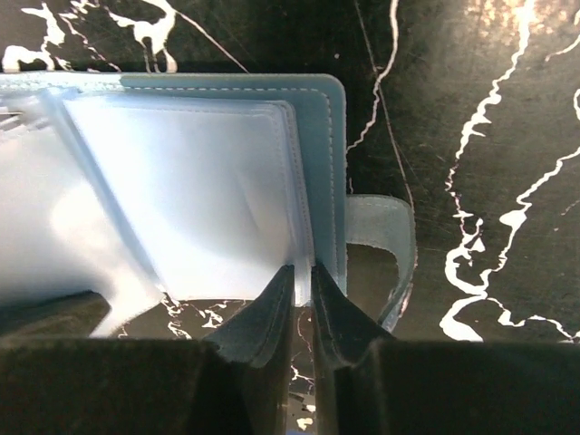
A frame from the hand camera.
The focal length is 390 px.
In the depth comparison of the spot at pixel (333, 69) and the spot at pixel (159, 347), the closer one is the spot at pixel (159, 347).
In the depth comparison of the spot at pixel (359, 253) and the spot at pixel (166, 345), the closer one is the spot at pixel (166, 345).
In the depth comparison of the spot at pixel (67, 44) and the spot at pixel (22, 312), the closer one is the spot at pixel (67, 44).
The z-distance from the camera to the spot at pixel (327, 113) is 10.5 cm.
